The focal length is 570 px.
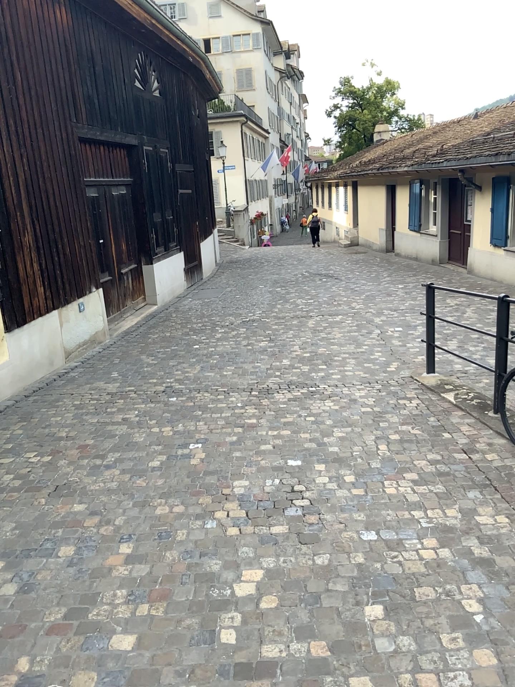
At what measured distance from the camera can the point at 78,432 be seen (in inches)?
190

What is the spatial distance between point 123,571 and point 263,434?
190 cm

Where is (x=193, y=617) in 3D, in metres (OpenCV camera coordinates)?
(-0.27, 1.20, 2.44)

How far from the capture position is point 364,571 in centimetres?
269

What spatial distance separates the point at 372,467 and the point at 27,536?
7.13ft

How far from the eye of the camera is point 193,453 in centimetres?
423

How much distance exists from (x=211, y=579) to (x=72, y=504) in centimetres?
126

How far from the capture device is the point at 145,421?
499 cm

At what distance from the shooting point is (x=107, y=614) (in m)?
2.48

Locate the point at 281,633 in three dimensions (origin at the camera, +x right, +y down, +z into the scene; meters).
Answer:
(0.10, 1.20, 2.31)

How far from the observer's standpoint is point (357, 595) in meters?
2.51

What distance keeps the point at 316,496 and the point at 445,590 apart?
108 cm

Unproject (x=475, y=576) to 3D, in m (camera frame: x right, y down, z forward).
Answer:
(0.99, 1.10, 2.60)

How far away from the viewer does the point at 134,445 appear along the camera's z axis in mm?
4453

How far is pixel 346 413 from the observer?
4.90 meters

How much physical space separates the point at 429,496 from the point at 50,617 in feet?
7.00

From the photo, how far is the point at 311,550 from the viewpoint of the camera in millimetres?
2896
